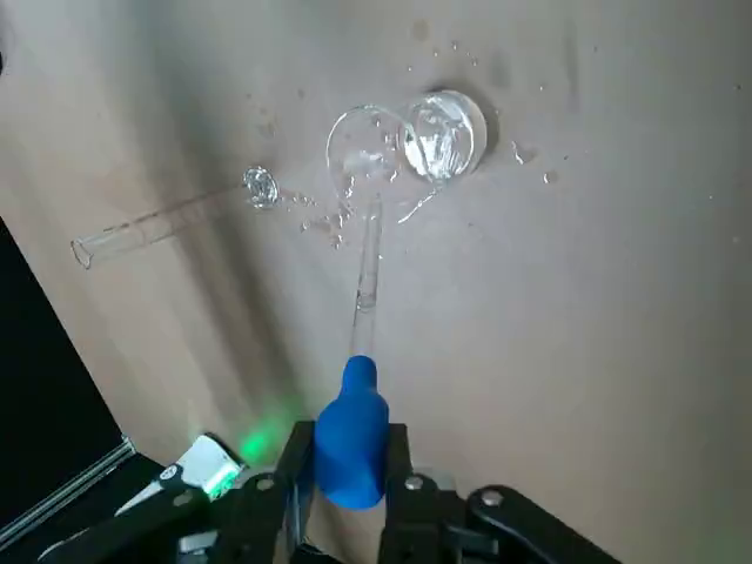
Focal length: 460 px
<question>Is the separation between the fragile standing cylinder seen at (166, 222) and the tool tip below 30 inches?</question>
<answer>yep</answer>
